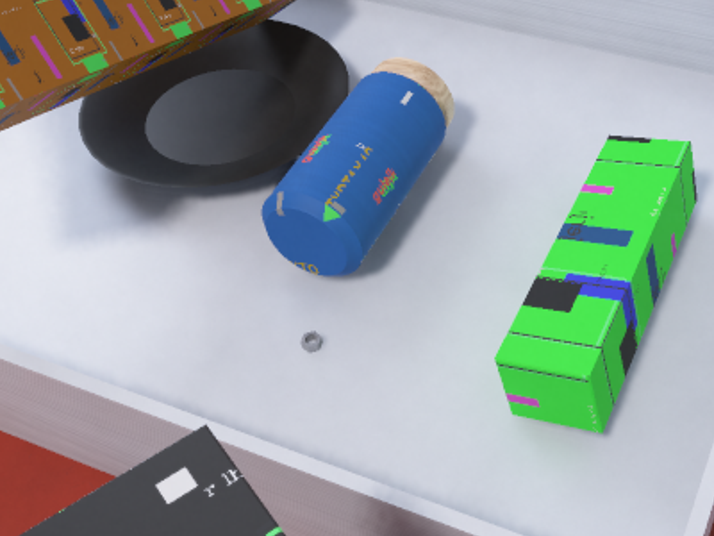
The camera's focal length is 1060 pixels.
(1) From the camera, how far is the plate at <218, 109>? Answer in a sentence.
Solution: The plate at <218, 109> sits 690 millimetres from the camera.
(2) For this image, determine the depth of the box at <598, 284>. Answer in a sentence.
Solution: The box at <598, 284> lies at roughly 497 millimetres from the camera.
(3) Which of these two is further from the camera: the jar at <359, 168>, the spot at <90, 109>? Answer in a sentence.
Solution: Comparing how far the jar at <359, 168> and the spot at <90, 109> are from the camera, the farther is the spot at <90, 109>.
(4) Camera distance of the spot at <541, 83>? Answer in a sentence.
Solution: From where the picture was taken, the spot at <541, 83> is about 679 millimetres away.
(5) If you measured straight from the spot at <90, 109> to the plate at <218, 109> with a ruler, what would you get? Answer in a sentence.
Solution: distance from the spot at <90, 109> to the plate at <218, 109> is roughly 78 millimetres
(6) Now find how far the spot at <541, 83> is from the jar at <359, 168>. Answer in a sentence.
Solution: The spot at <541, 83> lies at a distance from the jar at <359, 168> of about 182 millimetres.
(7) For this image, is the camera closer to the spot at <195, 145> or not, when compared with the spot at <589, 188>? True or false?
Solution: false
